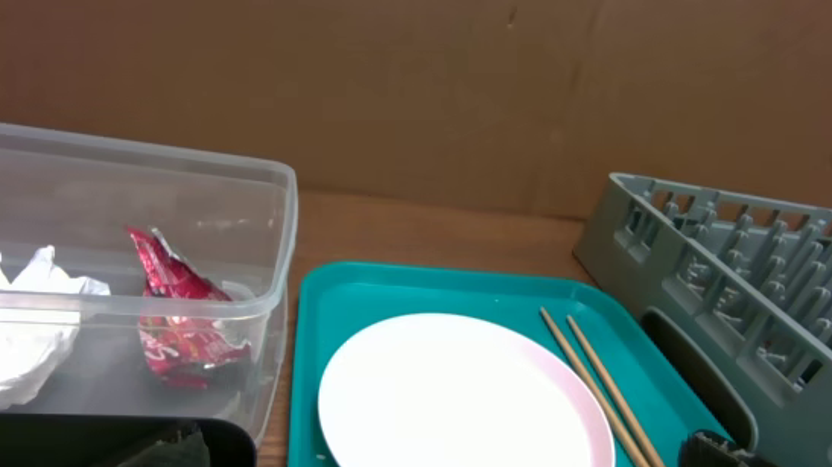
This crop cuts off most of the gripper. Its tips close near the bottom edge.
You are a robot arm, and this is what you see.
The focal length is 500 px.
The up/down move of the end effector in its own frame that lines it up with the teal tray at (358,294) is 12.9 centimetres down.
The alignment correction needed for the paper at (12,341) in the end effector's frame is 20.1 centimetres to the left and 5.6 centimetres down.
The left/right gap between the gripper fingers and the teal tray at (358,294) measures 7.5 centimetres to the left.
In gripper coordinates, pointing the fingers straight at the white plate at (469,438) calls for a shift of 1.5 centimetres to the right and 15.7 centimetres down.
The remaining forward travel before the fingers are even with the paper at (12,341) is 11.9 centimetres.
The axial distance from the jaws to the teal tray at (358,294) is 30.2 centimetres.
